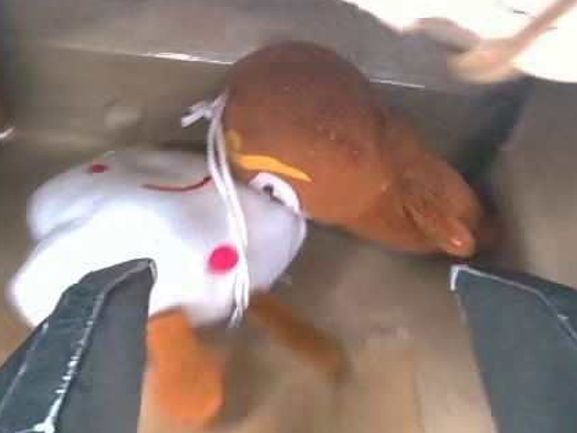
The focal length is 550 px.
**Question:** In this picture, how far from the camera is the point at [555, 430] in cm? Roughly is fine. Answer in a sentence.
**Answer:** The point at [555, 430] lies at roughly 8 cm from the camera.

**Question:** Between the point at [471, 270] and the point at [36, 269], which is further from where the shot was taken? Answer in a sentence.
**Answer:** As for the point at [36, 269] and the point at [471, 270], the farther away is the point at [36, 269].

**Question:** Nearer to camera: the point at [568, 361], or the orange-brown animal at [347, 155]? Answer in a sentence.
**Answer:** Comparing the point at [568, 361] with the orange-brown animal at [347, 155], the nearer to the camera is the point at [568, 361].

**Question:** What's the distance to the point at [365, 386] from the camera position in cm? Roughly is fine. Answer in a sentence.
**Answer:** Relative to the camera, the point at [365, 386] sits at a depth of 19 cm.

**Question:** what is distance of the point at [330, 394] to the camera
[cm] Roughly is fine. Answer in a sentence.
**Answer:** Measured from the camera, the point at [330, 394] is 19 cm away.

**Question:** Depth estimate for the point at [462, 302], please. [cm] Roughly is fine. Answer in a sentence.
**Answer:** The z-distance from the camera to the point at [462, 302] is 11 cm.

